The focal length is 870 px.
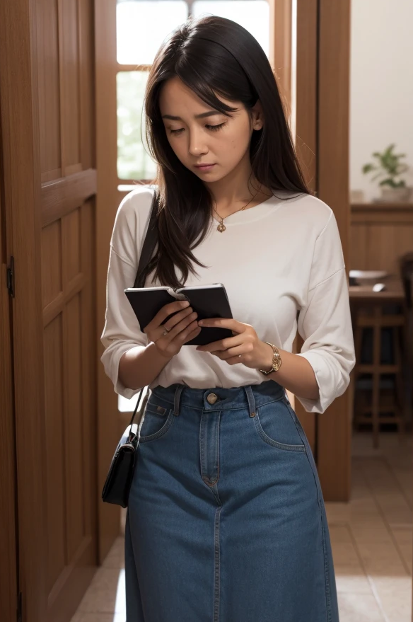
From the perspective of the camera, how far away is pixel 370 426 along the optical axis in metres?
5.63

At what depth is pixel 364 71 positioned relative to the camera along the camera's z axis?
5.71m

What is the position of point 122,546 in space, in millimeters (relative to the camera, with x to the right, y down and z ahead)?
(-354, 995, 3648)

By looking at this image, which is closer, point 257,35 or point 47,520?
point 47,520

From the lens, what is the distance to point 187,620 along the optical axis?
1.74 meters

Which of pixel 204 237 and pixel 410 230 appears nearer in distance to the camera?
pixel 204 237

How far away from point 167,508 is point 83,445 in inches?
59.1

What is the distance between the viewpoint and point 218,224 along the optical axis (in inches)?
73.7

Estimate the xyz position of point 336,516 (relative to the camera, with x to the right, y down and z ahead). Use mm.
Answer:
(614, 969, 4075)

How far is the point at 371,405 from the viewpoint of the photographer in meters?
5.48

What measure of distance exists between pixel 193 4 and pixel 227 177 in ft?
7.70

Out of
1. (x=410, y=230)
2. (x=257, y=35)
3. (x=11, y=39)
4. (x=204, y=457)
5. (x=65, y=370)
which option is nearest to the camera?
(x=204, y=457)

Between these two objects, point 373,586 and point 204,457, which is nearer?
point 204,457

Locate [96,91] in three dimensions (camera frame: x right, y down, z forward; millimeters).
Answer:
(-413, -823, 3266)

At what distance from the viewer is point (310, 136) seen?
3.91 meters

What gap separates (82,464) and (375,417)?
2.45 meters

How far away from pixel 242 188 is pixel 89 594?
6.42 ft

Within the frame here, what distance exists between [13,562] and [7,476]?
25 cm

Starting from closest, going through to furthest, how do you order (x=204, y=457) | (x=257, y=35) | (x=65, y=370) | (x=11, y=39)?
(x=204, y=457), (x=11, y=39), (x=65, y=370), (x=257, y=35)

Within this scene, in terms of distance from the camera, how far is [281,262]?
1819 mm

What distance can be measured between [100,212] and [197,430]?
1.77m

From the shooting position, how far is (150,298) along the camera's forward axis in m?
1.56

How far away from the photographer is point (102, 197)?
3.39m
